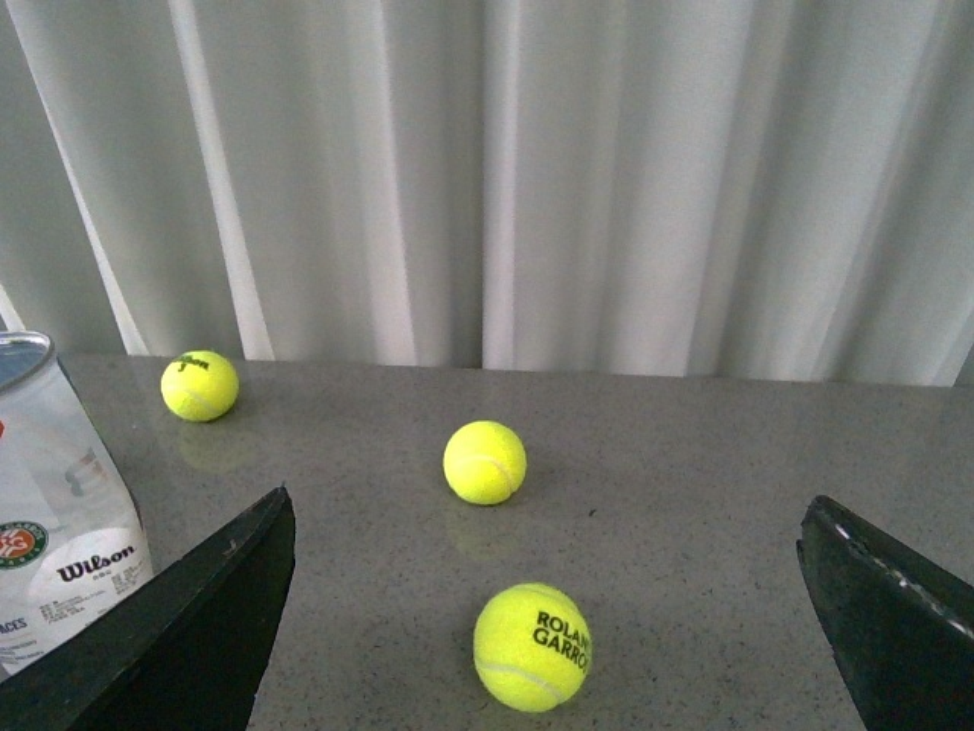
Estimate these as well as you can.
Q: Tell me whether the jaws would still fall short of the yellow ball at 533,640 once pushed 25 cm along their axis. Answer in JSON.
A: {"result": false}
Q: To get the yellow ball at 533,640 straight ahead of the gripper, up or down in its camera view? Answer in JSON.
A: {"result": "down"}
